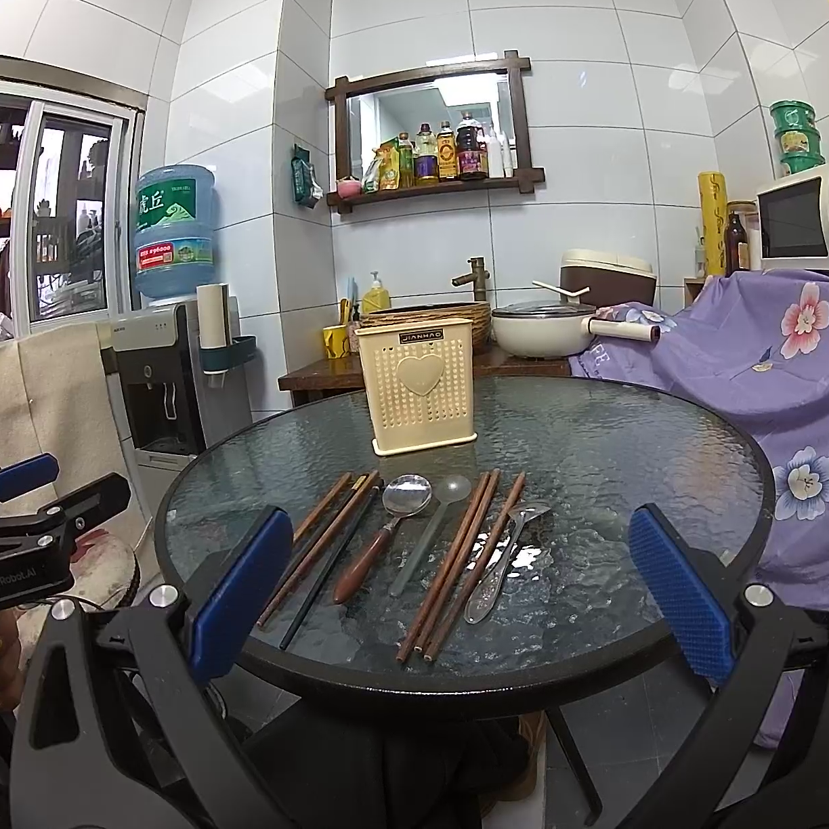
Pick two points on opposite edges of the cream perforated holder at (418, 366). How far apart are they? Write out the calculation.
Actual size ≈ 13.4 cm
Opposite edges: (366, 393), (472, 378)
Apparent size = sqrt((472 - 366)^2 + (393 - 378)^2) = 107 px
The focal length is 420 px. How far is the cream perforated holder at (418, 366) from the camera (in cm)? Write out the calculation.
Distance from the camera = focal length * actual size / apparent size = 420 * 13.4 / 107 = 52.6 cm
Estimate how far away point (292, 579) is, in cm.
27.2
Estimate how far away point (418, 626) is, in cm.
22.5
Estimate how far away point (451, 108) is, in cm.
130.0
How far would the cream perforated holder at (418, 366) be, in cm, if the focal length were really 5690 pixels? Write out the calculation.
Distance from the camera = focal length * actual size / apparent size = 5690 * 13.4 / 107 = 712.6 cm
